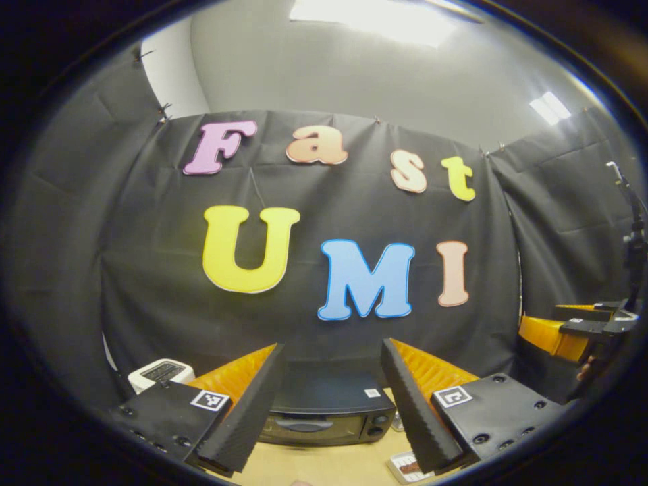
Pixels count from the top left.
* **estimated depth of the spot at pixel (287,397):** 15 in
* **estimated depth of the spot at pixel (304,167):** 33 in
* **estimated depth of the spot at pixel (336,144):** 35 in
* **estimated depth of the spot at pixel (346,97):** 68 in
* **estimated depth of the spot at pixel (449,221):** 34 in
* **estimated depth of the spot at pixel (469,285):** 32 in
